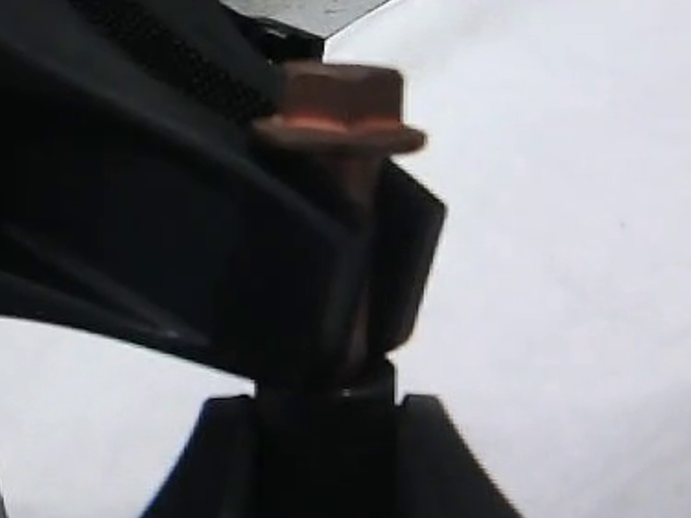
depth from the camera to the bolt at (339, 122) 9.4 centimeters
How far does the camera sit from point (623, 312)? 37.6 centimeters
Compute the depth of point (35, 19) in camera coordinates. 12.0 centimeters
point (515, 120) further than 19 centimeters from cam yes
